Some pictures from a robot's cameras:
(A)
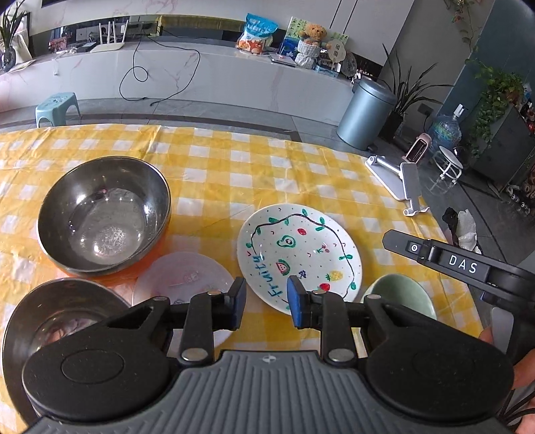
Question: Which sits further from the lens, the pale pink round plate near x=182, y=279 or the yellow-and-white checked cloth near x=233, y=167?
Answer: yellow-and-white checked cloth

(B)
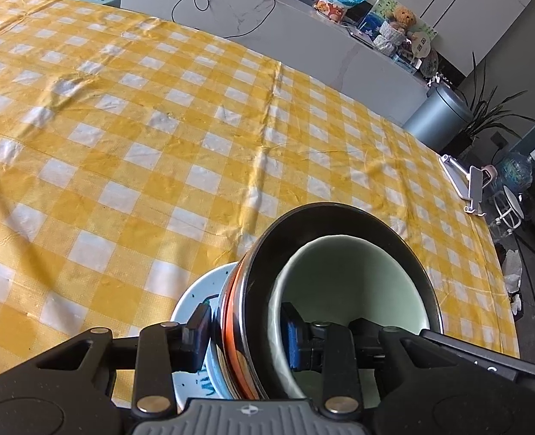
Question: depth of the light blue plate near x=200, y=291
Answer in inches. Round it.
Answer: 8

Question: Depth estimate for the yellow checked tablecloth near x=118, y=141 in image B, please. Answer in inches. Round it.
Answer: 10

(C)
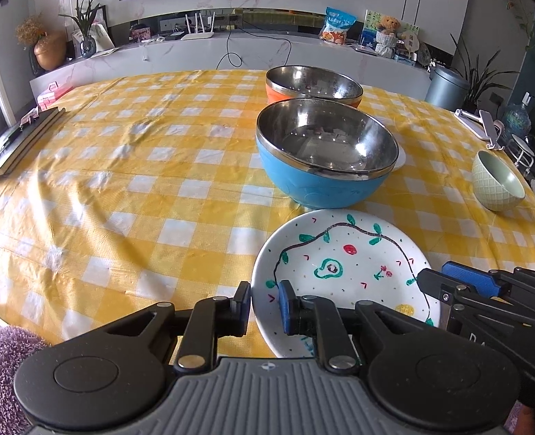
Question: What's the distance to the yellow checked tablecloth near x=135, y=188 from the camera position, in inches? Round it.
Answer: 9

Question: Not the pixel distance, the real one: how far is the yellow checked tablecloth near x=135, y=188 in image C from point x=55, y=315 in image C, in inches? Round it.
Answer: 6

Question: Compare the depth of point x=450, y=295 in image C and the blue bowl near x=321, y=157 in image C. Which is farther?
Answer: blue bowl near x=321, y=157 in image C

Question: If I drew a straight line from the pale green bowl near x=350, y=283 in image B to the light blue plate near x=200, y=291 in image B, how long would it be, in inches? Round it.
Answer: 4

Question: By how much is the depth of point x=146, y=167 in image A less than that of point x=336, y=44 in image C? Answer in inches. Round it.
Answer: 41

